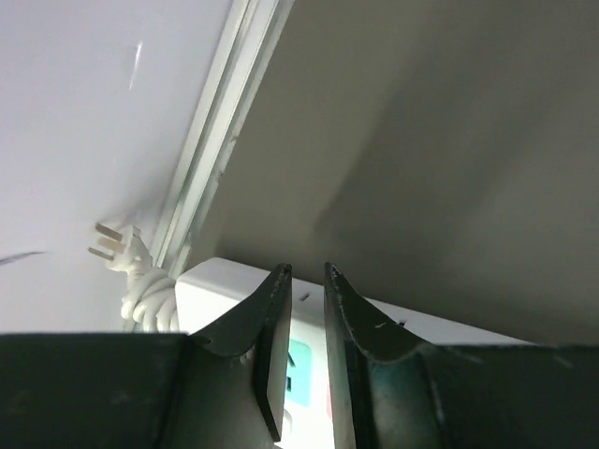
The 3D distance between the spot at column 169, row 340 and the spot at column 40, row 313 comes to 0.276 m.
The distance from the camera to the spot at column 40, row 313 is 0.247 m.
From where the picture was taken, the spot at column 205, row 59 is about 0.201 m away.
The range from the camera to the spot at column 169, row 340 is 0.034 m.
Seen from the camera, the spot at column 153, row 185 lies at a depth of 0.230 m.
